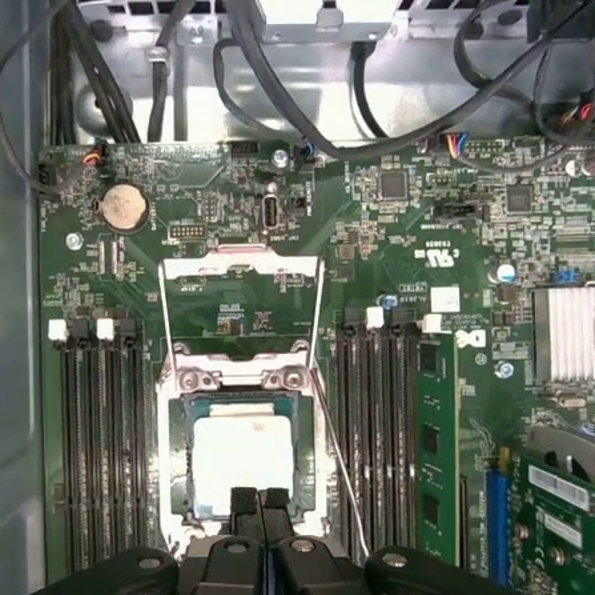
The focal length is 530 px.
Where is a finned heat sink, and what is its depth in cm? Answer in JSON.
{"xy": [594, 334], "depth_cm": 23.1}
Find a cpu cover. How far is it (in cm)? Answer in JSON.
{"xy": [241, 264], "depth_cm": 23.9}
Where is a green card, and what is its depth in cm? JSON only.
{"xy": [554, 527], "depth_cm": 19.5}
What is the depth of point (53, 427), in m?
0.238
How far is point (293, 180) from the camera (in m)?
0.241
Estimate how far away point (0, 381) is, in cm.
20.4
